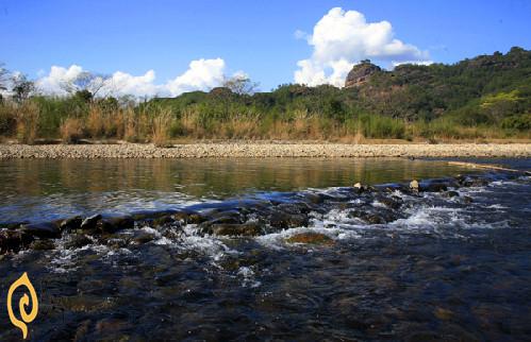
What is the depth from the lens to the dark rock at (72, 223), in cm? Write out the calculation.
Edges: (59, 227), (82, 220)
Real size parallel to the image plane: about 31.0 cm
Apparent size = sqrt((82 - 59)^2 + (227 - 220)^2) = 24 px
Focal length: about 430 px
Distance from the camera = focal length * real size / apparent size = 430 * 31.0 / 24 = 555.4 cm
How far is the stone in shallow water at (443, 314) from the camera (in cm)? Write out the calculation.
Edges: (433, 311), (452, 316)
Real size parallel to the image plane: about 15.0 cm
Apparent size = sqrt((452 - 433)^2 + (316 - 311)^2) = 20 px
Distance from the camera = focal length * real size / apparent size = 430 * 15.0 / 20 = 322.5 cm
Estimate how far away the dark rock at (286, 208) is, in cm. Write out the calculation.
Edges: (276, 207), (299, 209)
Real size parallel to the image plane: about 37.4 cm
Apparent size = sqrt((299 - 276)^2 + (209 - 207)^2) = 23 px
Distance from the camera = focal length * real size / apparent size = 430 * 37.4 / 23 = 699.2 cm
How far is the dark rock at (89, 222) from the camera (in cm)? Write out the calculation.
Edges: (80, 226), (101, 218)
Real size parallel to the image plane: about 29.9 cm
Apparent size = sqrt((101 - 80)^2 + (226 - 218)^2) = 22 px
Distance from the camera = focal length * real size / apparent size = 430 * 29.9 / 22 = 584.4 cm
